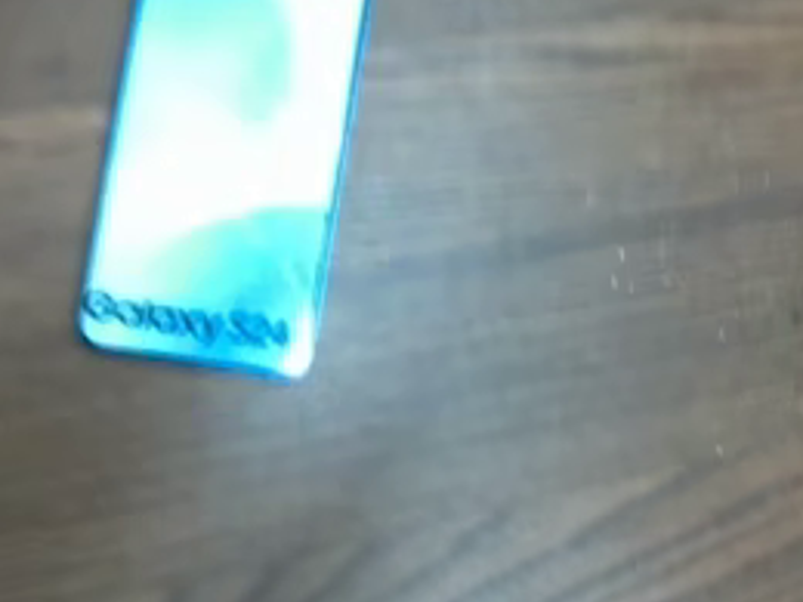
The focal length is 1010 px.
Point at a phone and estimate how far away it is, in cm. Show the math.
Pixel: (248, 16)
Edges: (115, 109), (346, 147)
Apparent size = sqrt((346 - 115)**2 + (147 - 109)**2) = 234 px
True size ~ 7.5 cm
Distance from the camera = focal length * true size / apparent size = 1010 * 7.5 / 234 = 32.4 cm
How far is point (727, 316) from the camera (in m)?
0.369
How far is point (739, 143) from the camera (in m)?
0.375
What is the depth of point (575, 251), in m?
0.359
